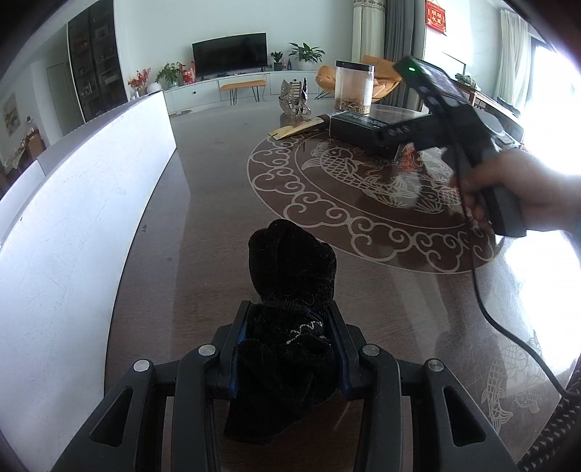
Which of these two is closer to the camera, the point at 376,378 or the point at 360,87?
the point at 376,378

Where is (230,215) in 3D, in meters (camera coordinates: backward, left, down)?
(-0.195, 0.050, -0.031)

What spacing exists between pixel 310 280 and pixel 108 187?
17.6 cm

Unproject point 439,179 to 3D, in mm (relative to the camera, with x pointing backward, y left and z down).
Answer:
(-238, -206, -94)

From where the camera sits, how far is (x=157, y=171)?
0.240m

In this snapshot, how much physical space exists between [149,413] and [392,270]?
0.167 meters

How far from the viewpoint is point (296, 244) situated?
0.116 m

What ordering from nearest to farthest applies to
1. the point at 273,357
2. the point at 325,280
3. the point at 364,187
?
the point at 273,357, the point at 325,280, the point at 364,187

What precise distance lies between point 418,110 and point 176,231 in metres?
2.678

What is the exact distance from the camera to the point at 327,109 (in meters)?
0.418

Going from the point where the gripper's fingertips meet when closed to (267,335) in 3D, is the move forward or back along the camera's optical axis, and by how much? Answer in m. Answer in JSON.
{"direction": "back", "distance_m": 0.037}

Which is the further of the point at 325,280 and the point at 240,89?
the point at 240,89

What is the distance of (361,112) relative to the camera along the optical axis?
16.01 inches

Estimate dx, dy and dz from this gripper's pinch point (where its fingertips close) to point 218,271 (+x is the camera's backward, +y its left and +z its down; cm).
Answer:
(-2.7, 4.9, -1.9)

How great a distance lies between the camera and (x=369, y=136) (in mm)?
258

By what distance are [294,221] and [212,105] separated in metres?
2.701

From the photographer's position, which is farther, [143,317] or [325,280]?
[143,317]

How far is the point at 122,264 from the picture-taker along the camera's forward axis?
0.517 feet

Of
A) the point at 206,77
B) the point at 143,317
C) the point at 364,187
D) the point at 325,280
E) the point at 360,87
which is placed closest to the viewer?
the point at 325,280

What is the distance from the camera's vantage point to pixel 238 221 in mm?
189

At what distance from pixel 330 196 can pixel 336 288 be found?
3.90 inches

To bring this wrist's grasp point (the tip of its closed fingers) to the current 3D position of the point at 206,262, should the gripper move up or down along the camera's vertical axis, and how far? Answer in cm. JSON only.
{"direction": "up", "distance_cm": 2.5}

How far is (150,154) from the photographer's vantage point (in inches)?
8.50

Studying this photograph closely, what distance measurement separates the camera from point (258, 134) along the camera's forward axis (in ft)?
1.036

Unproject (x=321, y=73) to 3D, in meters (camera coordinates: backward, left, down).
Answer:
(-1.597, -0.338, -1.656)

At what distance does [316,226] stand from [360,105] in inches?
15.22

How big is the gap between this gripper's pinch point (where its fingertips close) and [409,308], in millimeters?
85
